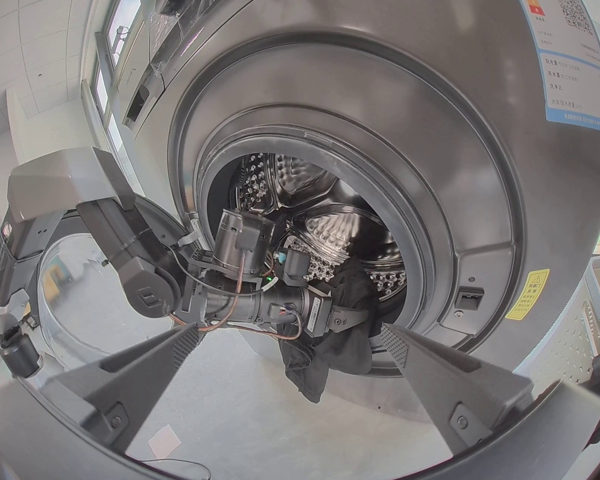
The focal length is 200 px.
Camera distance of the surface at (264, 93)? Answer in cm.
12.6 cm from the camera.
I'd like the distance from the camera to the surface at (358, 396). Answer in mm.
The camera is 369 mm from the surface at (358, 396).
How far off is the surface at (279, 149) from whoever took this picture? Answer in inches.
Maybe 5.7 in.
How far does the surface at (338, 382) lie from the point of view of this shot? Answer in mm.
About 370 mm.
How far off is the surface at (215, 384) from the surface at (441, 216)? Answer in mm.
I'd say 758 mm.
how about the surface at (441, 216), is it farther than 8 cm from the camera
Yes.
